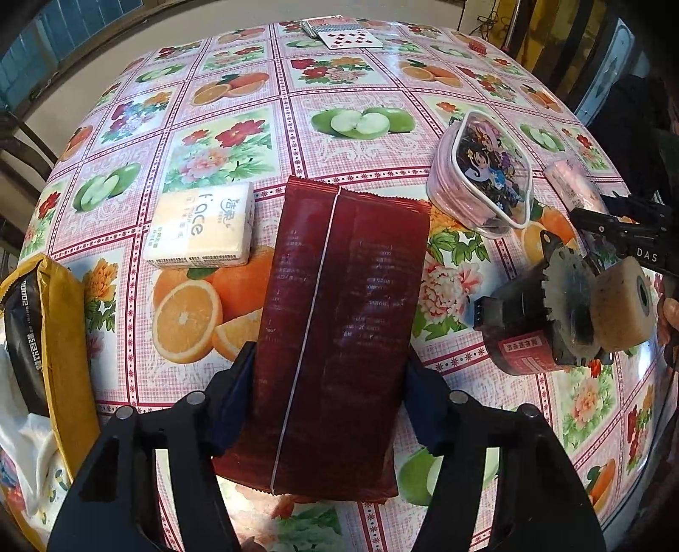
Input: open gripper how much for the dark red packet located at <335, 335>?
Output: 6.0 centimetres
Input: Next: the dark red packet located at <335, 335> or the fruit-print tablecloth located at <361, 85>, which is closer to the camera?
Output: The dark red packet
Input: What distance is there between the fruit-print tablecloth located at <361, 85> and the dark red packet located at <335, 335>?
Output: 25.0 centimetres
